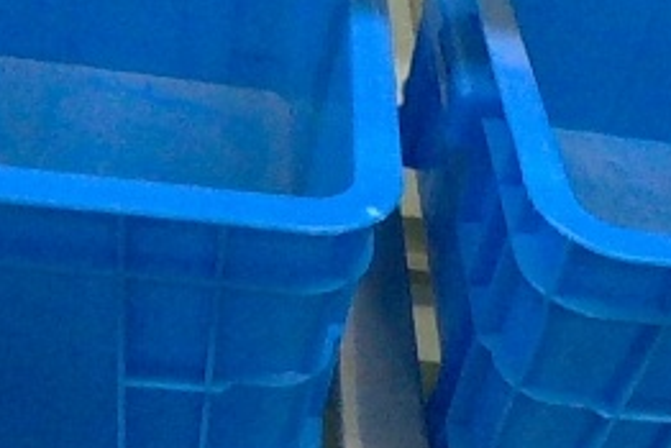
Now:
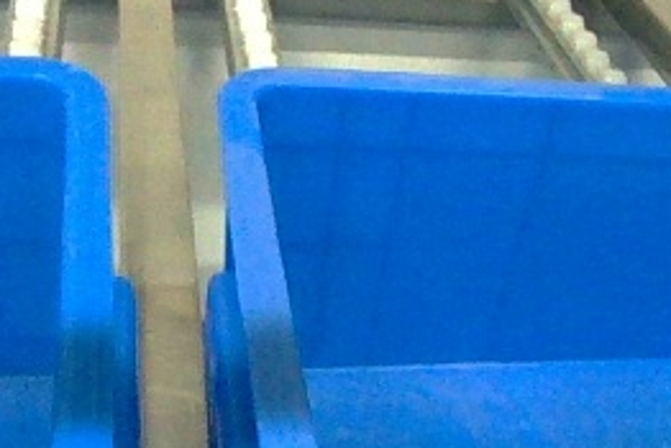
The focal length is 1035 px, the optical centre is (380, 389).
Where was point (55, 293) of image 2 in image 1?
[285, 13]
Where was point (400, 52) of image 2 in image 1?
out of view
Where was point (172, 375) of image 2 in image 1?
hidden
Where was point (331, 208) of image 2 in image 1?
out of view
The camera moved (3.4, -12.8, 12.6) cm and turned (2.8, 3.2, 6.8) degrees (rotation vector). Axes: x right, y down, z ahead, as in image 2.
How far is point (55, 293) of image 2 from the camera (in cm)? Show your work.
Same point in image 1: (285, 13)
Lens distortion: small
Without the rotation = (285, 13) rotated by (-2.8, -3.2, -6.8) degrees = (188, 84)
Shift in y = 84 - 293 = -209 px
Pixels from centre = 84 - 389 = -305 px
Depth = (focal length * move down - pixels from centre * move ahead) / shift = (1035 * (-12.8) - (-305) * 12.6) / (-209) = (-13248 - (-3843)) / (-209) = -9405 / (-209) = 45.0 cm
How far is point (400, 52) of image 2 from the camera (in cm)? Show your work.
Same point in image 1: out of view, so can't triangulate
Depth: about 100.6 cm
